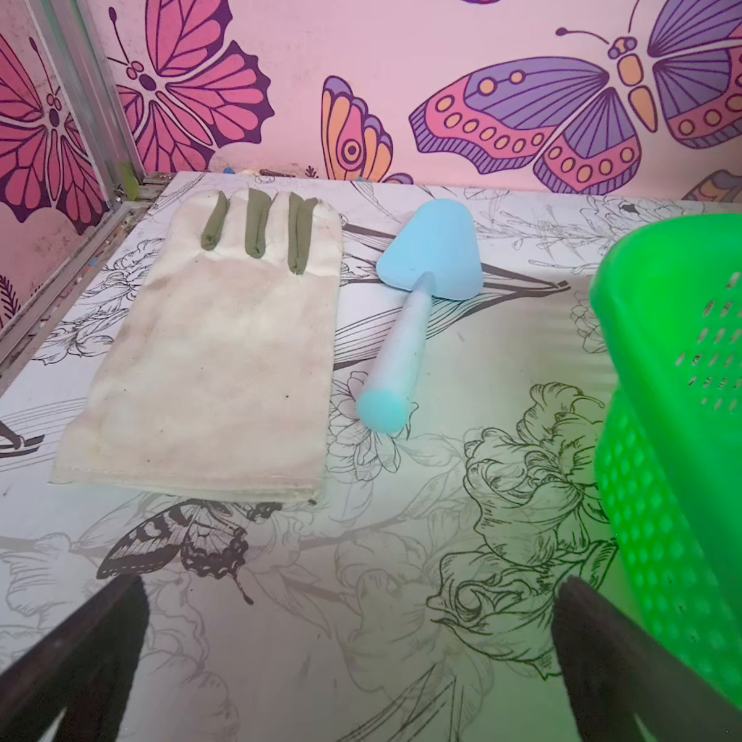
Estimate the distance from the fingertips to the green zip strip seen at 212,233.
About 276 mm from the green zip strip seen at 212,233.
